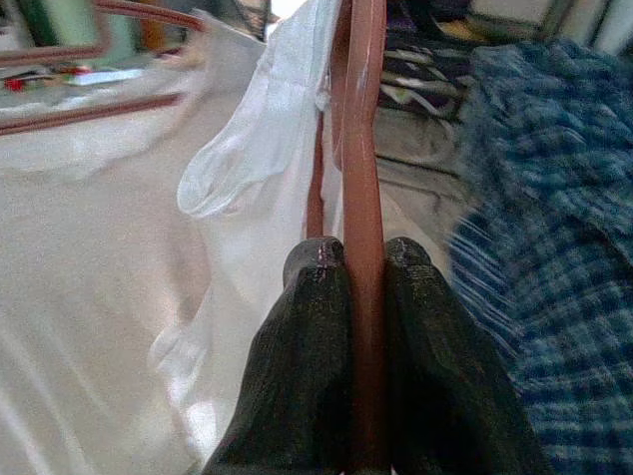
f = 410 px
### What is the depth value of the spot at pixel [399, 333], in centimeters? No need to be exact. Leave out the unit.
7

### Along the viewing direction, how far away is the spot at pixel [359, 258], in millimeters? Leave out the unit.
81

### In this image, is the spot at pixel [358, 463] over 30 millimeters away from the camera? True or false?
True

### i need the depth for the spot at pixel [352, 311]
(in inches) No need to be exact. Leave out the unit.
3

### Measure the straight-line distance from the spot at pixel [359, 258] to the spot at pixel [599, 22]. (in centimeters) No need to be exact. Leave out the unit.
133

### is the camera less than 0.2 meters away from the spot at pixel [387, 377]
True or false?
True

